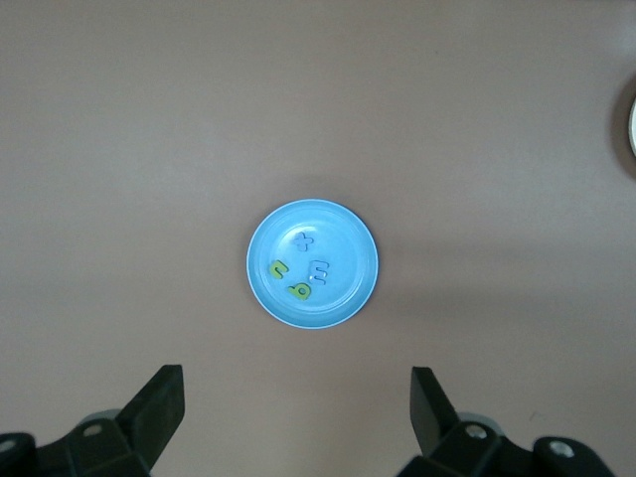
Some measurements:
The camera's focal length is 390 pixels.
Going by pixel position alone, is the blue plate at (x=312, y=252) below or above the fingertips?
above
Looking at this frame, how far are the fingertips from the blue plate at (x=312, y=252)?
44.2cm
